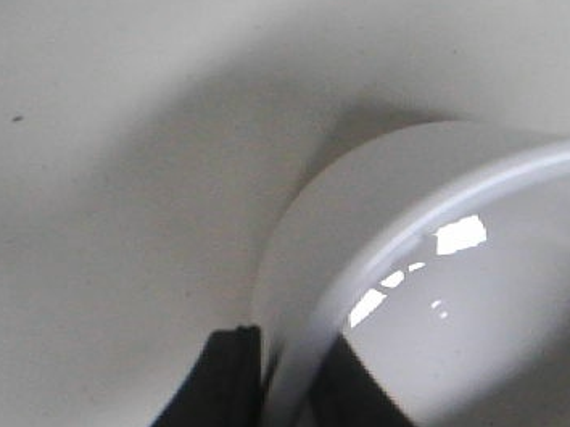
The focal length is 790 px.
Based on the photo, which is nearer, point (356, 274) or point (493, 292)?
point (356, 274)

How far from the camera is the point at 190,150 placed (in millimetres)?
174

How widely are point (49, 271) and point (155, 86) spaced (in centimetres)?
4.6

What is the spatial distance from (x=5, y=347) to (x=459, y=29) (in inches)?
4.92

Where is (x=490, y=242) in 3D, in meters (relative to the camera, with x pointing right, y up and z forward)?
(0.046, -0.006, 0.177)

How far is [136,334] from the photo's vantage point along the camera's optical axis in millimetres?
173

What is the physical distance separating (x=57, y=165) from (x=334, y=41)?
0.222 feet

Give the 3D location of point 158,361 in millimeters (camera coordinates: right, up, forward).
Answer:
(-28, -33, 174)

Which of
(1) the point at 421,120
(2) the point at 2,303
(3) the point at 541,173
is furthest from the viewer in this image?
(1) the point at 421,120

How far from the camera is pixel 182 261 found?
0.573 feet

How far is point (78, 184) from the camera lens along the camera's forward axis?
16.8cm

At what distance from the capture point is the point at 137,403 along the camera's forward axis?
6.83 inches

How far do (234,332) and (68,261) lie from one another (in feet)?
0.22

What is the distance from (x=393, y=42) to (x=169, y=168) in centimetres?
6.0

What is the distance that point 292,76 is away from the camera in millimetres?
179

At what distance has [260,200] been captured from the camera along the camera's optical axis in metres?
0.18

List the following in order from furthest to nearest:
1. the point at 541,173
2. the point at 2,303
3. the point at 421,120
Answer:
the point at 421,120, the point at 2,303, the point at 541,173

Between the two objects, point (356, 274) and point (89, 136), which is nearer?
point (356, 274)

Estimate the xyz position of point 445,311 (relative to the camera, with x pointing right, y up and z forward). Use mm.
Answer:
(36, -22, 181)

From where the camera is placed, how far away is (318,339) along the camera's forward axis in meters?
0.10

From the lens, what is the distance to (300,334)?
98 mm
